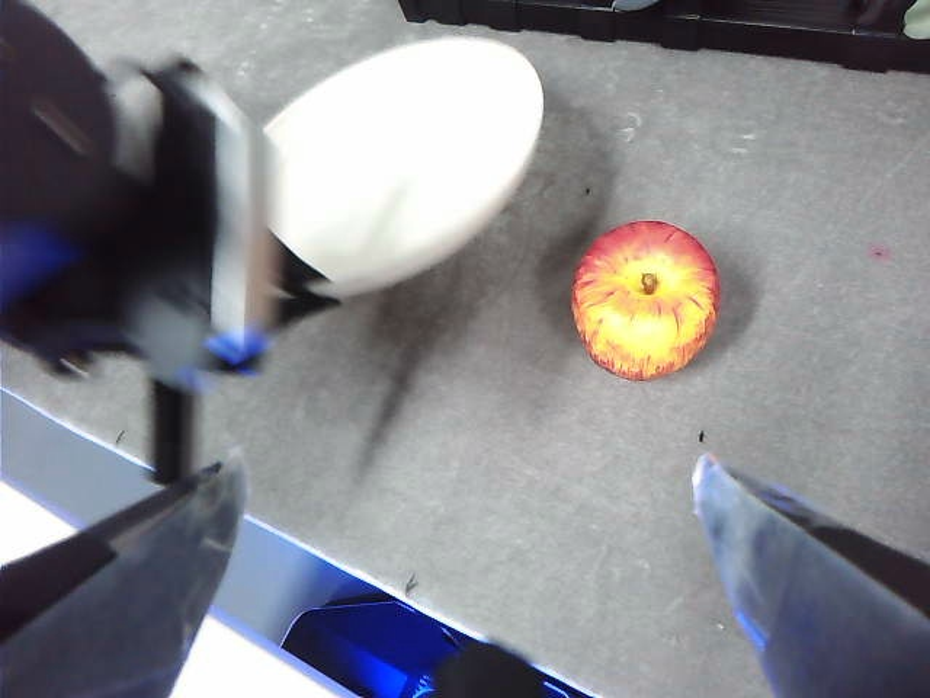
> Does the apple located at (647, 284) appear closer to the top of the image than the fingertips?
Yep
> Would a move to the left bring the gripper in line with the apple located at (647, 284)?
Nope
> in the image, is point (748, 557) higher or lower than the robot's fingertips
Lower
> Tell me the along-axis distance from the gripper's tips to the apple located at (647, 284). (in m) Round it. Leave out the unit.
0.17
